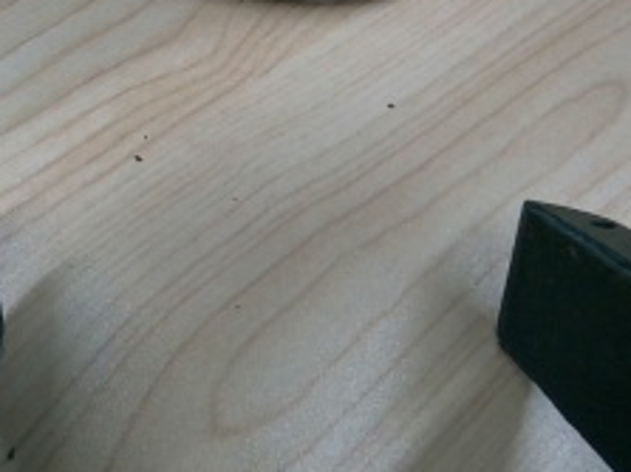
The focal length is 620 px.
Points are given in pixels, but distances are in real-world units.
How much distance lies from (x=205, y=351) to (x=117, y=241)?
25 mm

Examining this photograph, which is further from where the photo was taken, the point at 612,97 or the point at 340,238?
the point at 612,97

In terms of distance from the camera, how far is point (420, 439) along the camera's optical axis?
0.097m

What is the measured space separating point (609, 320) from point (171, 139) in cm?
7.5

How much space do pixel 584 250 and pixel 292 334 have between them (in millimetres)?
43

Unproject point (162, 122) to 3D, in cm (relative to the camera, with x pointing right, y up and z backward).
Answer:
(-2.9, 2.1, -11.3)

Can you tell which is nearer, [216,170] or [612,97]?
[216,170]

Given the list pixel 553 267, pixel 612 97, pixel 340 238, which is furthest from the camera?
pixel 612 97

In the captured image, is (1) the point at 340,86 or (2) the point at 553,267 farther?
(1) the point at 340,86

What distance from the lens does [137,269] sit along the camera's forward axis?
10.0 centimetres

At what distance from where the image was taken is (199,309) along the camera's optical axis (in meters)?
0.100

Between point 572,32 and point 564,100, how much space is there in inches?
0.73

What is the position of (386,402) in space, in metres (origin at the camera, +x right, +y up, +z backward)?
(0.011, -0.026, -0.099)

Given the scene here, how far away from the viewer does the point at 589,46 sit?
139 mm

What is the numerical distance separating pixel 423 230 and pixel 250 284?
0.032m

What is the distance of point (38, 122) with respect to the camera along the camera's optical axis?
0.109m

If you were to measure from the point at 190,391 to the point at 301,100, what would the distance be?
6.0 cm

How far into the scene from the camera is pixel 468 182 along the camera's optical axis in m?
0.119

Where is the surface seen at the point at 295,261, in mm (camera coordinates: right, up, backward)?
(-4, -4, -106)

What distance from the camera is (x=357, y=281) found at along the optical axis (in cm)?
10.7

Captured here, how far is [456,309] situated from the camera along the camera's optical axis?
0.108m

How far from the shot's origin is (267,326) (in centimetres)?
10.0

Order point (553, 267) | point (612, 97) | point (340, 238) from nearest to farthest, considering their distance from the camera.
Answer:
1. point (553, 267)
2. point (340, 238)
3. point (612, 97)
